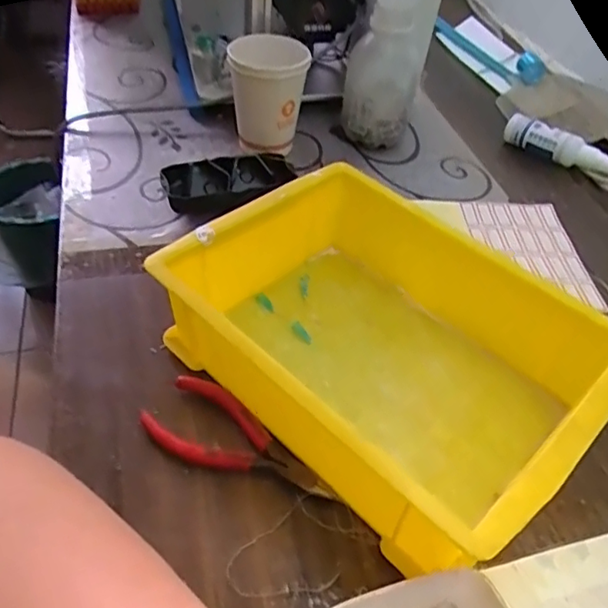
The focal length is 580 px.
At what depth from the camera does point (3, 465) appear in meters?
0.25

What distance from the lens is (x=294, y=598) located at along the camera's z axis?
0.29m

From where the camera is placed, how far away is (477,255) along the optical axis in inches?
16.34

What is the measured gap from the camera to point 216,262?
1.241 ft

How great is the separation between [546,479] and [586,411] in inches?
2.10

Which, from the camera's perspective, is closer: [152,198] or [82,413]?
[82,413]

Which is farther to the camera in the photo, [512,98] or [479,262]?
[512,98]

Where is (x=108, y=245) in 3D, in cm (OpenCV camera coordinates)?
(-15.6, -4.7, 46.4)

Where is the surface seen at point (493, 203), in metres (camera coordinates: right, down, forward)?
(0.177, -0.094, 0.541)

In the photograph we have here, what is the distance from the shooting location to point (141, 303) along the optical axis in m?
0.42

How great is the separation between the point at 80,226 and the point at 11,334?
3.430ft

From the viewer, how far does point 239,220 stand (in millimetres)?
382

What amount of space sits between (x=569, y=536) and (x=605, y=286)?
239 mm

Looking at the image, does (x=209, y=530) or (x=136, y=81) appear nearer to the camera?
(x=209, y=530)

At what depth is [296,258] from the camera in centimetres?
43.6

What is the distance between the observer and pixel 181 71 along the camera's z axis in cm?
66.7

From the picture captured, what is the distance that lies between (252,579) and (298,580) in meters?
0.02

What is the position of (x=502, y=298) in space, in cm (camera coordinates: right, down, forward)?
(14.0, -0.4, 40.8)

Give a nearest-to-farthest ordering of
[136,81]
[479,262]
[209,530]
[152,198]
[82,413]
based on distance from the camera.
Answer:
[209,530], [82,413], [479,262], [152,198], [136,81]

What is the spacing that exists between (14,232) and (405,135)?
0.89 meters

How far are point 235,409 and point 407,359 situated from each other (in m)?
0.13

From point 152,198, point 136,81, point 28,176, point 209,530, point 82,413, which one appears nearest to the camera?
point 209,530

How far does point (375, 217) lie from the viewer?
428 mm
